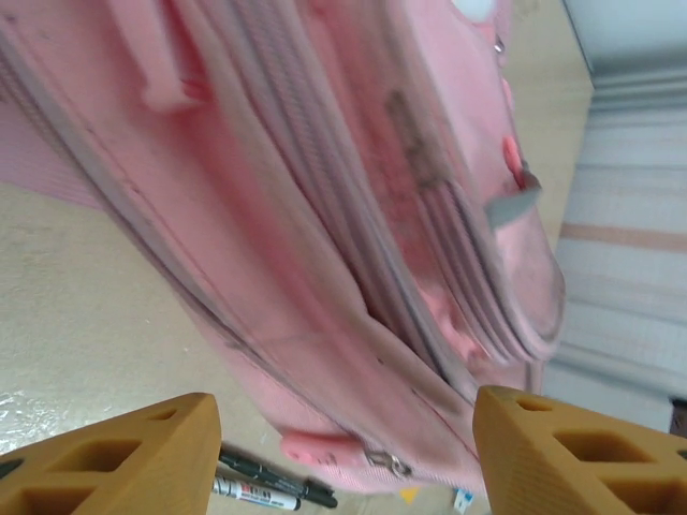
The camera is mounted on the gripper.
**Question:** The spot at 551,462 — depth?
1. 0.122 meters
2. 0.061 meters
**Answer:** 2. 0.061 meters

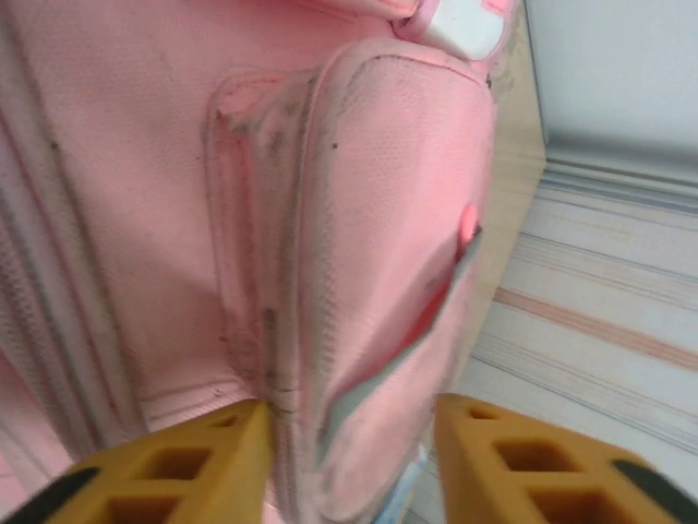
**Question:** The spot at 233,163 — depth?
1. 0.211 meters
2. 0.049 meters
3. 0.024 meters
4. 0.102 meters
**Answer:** 4. 0.102 meters

